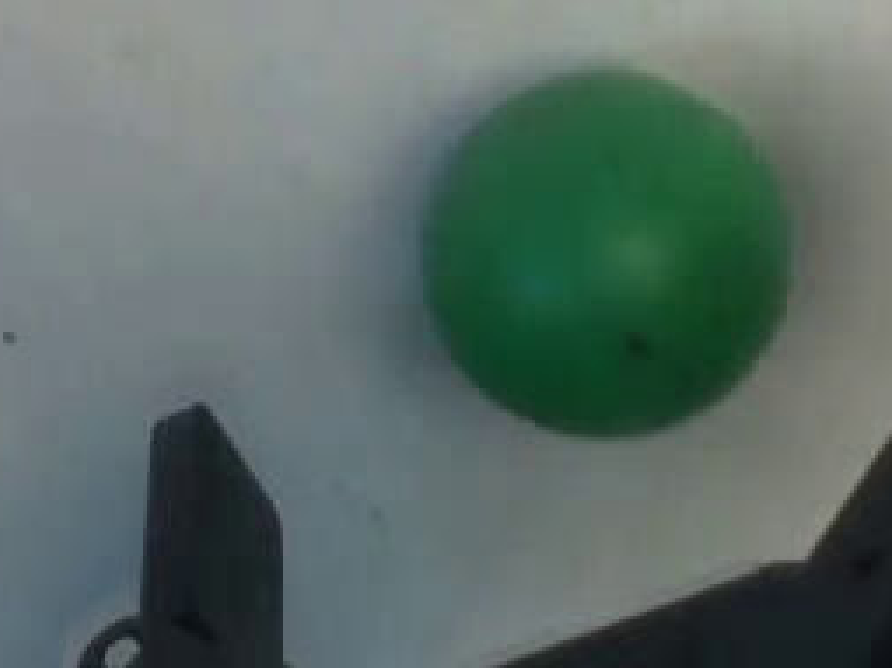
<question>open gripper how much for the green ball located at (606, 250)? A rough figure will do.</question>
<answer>About 0.04 metres.</answer>
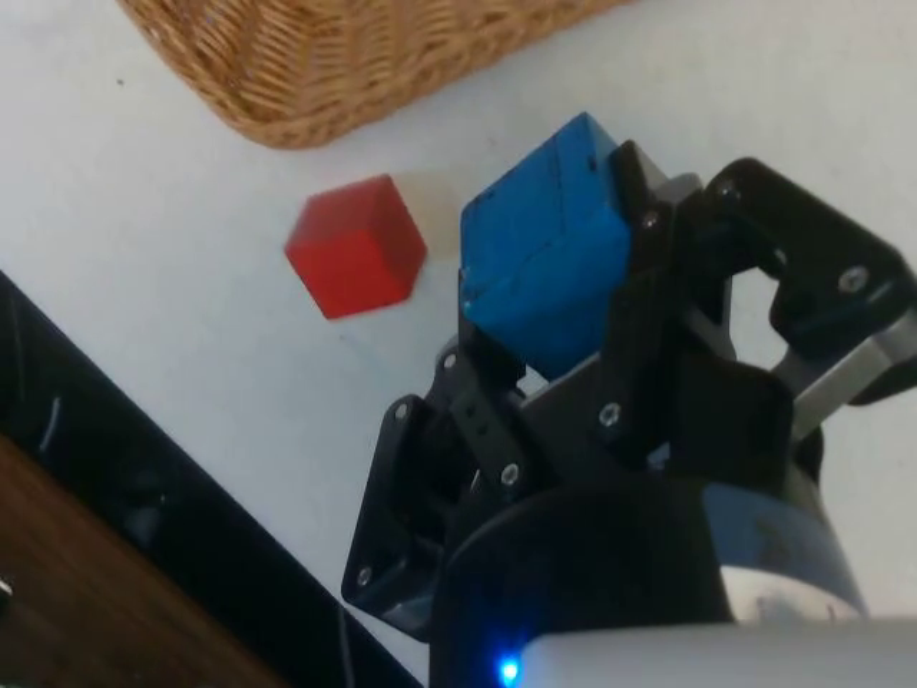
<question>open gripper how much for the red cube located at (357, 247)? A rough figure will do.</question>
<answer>About 0.07 metres.</answer>
